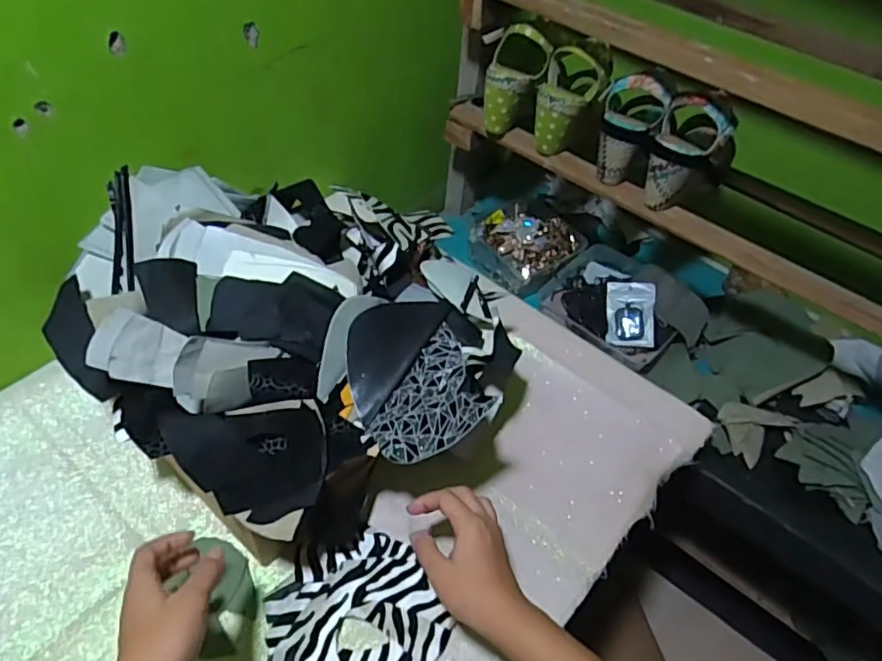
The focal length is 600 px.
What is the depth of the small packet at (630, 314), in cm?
89.8
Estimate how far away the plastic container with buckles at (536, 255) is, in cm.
102.7
